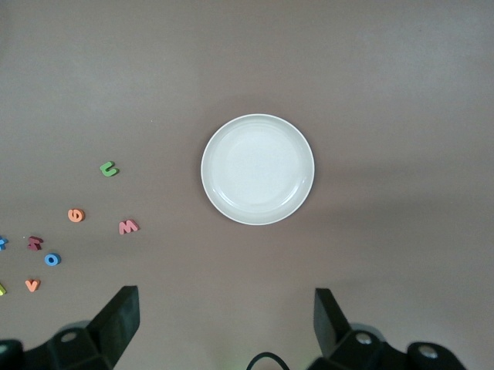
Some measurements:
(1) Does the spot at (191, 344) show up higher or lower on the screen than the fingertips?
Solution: Lower.
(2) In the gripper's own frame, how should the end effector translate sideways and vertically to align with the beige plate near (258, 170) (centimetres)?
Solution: Right by 3.2 centimetres and up by 4.4 centimetres.
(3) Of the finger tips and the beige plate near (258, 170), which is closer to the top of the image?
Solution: The beige plate near (258, 170).
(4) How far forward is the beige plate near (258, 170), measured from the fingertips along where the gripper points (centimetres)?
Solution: About 38.3 centimetres.
